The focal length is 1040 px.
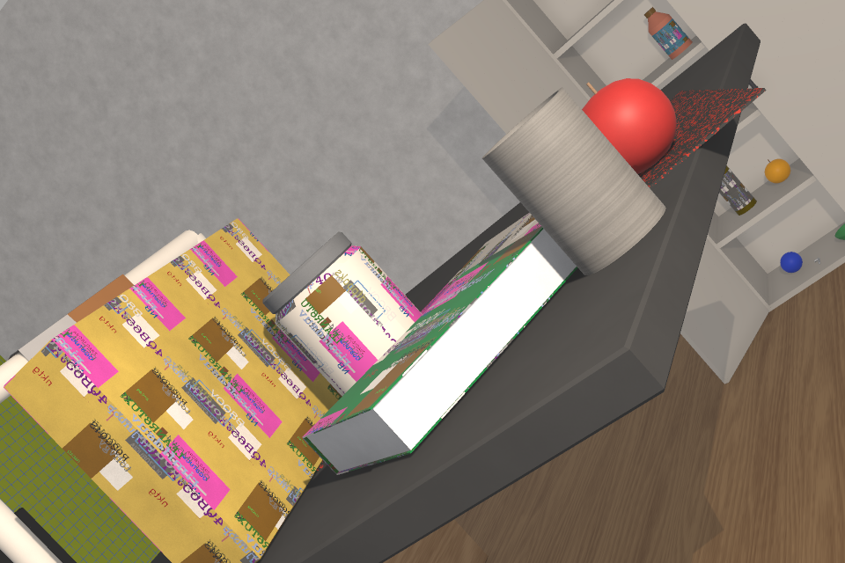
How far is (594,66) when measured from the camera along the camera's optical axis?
2861 millimetres

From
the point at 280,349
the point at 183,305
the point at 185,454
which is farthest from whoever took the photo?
the point at 280,349

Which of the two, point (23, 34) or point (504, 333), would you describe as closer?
point (504, 333)

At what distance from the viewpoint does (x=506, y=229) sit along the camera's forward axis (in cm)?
112.5

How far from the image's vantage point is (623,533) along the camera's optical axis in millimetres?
2291

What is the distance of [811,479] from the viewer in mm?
1903

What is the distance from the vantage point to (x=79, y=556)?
15.052 feet

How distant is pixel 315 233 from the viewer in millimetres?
4220

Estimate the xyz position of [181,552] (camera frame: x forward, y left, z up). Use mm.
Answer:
(666, 154, -174)

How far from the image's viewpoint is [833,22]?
2423 millimetres

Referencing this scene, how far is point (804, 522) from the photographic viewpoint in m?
1.806

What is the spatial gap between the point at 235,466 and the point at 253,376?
102 mm

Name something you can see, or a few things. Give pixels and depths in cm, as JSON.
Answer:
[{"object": "jar", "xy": [341, 311], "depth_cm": 76.2}, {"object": "mug", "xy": [575, 183], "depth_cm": 61.2}]

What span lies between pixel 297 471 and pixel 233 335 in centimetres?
12.2

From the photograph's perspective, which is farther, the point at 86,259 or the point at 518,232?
the point at 86,259

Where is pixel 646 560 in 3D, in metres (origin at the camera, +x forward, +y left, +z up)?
(2.112, -0.456, -0.569)

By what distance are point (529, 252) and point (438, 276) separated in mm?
594

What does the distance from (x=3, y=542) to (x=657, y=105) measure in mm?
598
